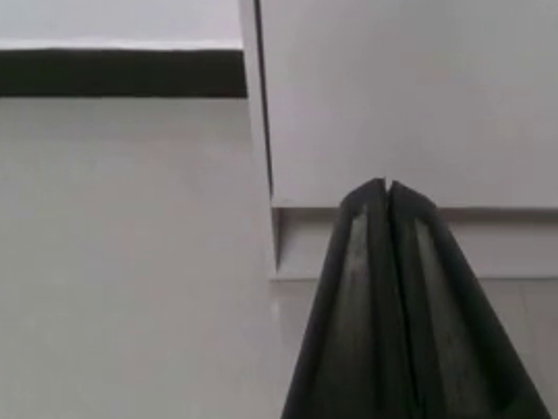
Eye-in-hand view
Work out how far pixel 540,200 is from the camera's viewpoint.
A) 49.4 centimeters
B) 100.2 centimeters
A) 49.4 centimeters

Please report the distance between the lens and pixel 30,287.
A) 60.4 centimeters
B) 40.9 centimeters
A) 60.4 centimeters

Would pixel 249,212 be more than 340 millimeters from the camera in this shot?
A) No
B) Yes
B) Yes

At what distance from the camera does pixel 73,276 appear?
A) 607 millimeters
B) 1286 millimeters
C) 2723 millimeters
A) 607 millimeters

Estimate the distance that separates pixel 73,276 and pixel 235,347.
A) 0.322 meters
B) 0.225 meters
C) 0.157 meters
C) 0.157 meters

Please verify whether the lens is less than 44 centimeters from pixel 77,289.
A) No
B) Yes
A) No

